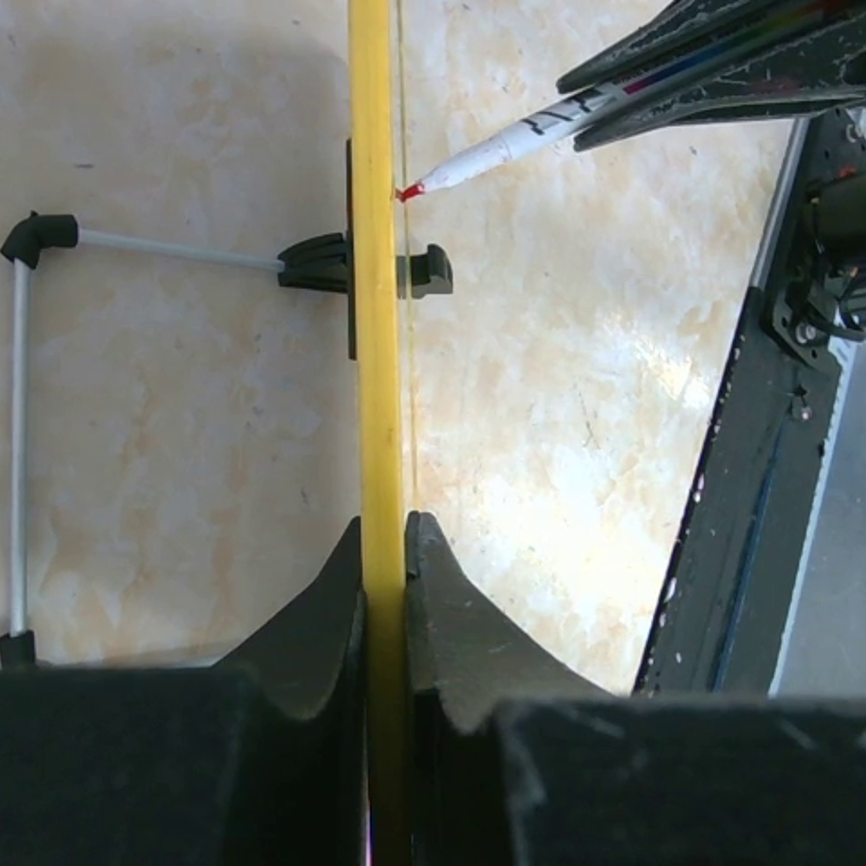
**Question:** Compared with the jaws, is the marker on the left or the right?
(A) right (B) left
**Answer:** (A) right

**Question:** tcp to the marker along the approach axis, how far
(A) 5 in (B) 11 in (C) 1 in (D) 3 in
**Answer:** (A) 5 in

